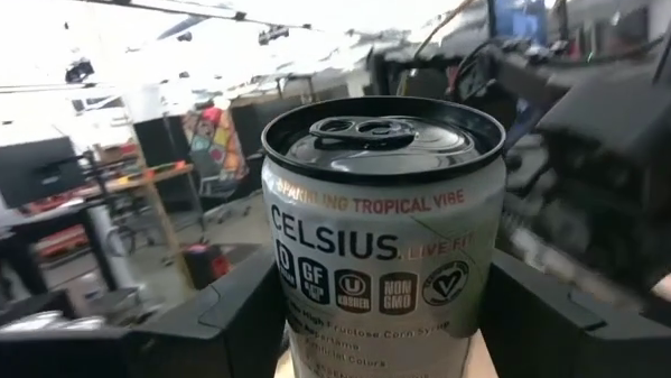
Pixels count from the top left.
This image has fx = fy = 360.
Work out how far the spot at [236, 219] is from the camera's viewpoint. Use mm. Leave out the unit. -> 4800
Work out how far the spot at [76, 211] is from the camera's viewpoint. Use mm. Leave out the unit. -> 2894
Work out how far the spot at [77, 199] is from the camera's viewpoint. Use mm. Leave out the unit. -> 2947
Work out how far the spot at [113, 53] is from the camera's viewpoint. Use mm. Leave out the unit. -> 4205
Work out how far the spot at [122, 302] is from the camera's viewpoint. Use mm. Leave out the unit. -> 3034
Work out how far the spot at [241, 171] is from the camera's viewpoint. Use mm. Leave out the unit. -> 4954
